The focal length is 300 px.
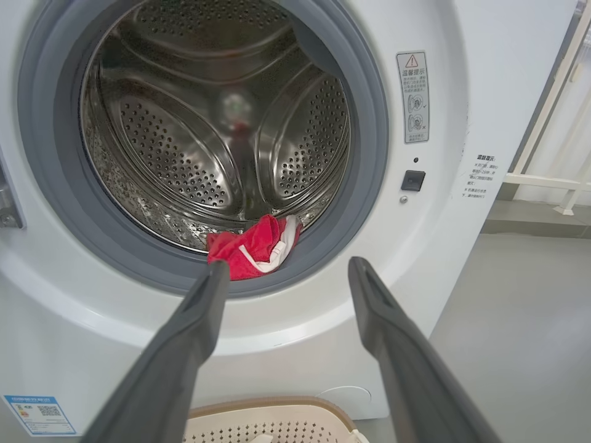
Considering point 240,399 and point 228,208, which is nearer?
point 240,399

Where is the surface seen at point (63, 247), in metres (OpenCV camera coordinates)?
(-0.242, 0.027, 0.309)

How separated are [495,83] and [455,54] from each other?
47 millimetres

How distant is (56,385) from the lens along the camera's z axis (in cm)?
37.6

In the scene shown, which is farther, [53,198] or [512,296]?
[512,296]

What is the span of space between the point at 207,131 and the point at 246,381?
0.476 m

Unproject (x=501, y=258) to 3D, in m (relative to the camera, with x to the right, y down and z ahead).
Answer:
(0.826, 0.147, 1.165)

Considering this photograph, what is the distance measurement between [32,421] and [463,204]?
66.0cm

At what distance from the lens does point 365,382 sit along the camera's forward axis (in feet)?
1.496

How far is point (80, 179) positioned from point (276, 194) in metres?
0.423

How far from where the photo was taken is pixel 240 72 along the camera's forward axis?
1.867 ft

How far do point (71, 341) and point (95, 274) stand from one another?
3.72 inches

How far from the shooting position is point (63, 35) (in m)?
0.227

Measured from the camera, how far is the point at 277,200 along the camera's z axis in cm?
70.1

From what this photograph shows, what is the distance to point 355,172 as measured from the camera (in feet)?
1.040

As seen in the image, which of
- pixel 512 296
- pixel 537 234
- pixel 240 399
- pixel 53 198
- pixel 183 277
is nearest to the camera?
pixel 53 198

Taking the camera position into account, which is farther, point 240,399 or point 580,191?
point 580,191

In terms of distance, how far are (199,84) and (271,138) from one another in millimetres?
167

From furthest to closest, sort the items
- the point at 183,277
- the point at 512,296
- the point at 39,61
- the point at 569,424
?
the point at 512,296, the point at 569,424, the point at 183,277, the point at 39,61

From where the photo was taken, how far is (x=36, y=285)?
31.4 centimetres

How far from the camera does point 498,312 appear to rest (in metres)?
0.874

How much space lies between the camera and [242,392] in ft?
1.396

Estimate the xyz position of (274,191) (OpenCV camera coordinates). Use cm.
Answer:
(-4.6, -6.7, 68.9)
